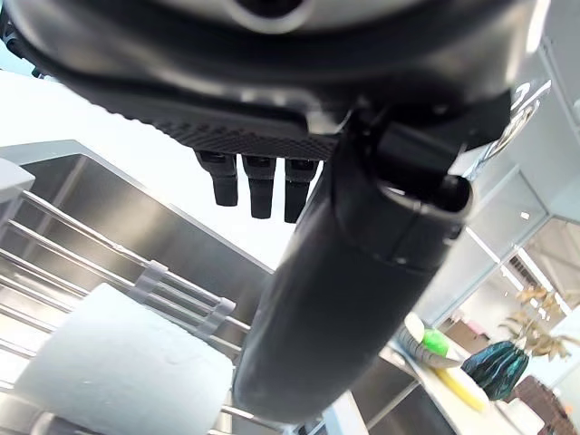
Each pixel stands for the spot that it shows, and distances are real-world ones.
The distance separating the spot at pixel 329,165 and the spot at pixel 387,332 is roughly 4.1 centimeters.
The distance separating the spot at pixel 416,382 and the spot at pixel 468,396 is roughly 14.7 centimeters.
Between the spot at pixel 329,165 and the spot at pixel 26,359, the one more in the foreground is the spot at pixel 329,165.
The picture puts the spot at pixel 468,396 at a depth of 58.6 centimeters.
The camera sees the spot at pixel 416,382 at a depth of 54.1 centimeters.
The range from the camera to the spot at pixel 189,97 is 5.1 centimeters.
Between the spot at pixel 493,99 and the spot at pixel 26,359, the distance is 28.9 centimeters.
